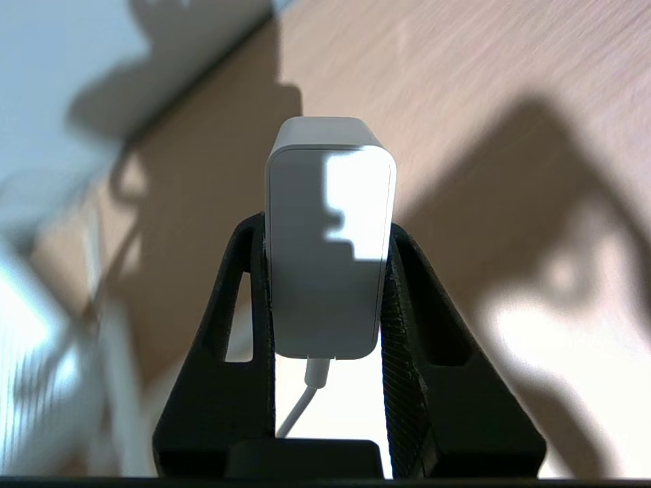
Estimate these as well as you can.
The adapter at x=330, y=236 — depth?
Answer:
The adapter at x=330, y=236 sits about 104 millimetres away.
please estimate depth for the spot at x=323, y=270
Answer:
It's roughly 107 millimetres from the lens.
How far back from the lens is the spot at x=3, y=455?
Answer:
That's 251 millimetres.
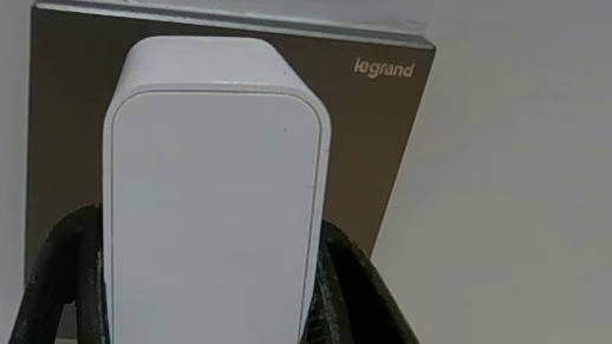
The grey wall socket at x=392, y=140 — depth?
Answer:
The grey wall socket at x=392, y=140 sits about 192 millimetres away.
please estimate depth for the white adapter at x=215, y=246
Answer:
It's roughly 104 millimetres from the lens.
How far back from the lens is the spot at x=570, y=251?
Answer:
That's 231 millimetres.
